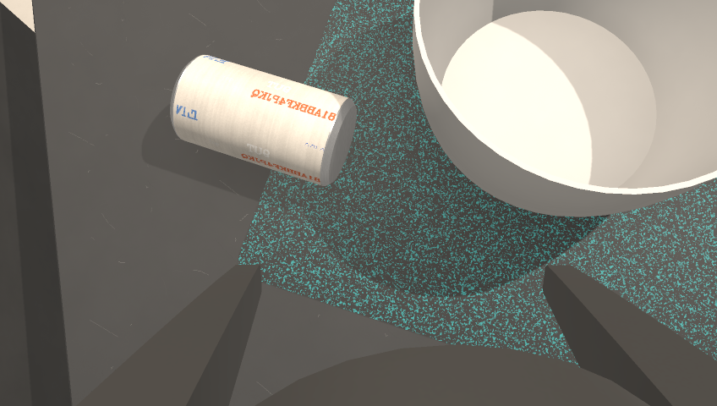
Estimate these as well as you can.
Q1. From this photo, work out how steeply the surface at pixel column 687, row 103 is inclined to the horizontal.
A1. 72°.

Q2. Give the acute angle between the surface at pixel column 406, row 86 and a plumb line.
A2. 90°.

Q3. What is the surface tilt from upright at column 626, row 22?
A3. 22°.

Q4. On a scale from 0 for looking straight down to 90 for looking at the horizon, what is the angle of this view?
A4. 15°.

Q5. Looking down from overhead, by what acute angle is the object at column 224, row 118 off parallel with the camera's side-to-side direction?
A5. 20°.

